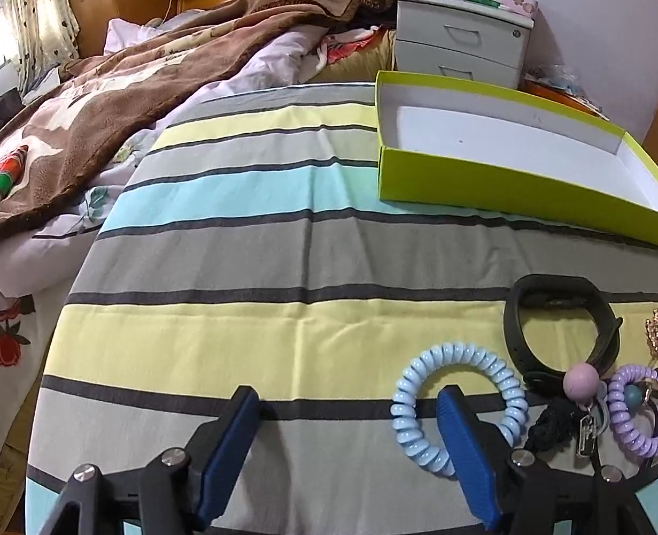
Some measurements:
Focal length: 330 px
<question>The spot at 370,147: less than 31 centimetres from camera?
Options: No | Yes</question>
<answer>Yes</answer>
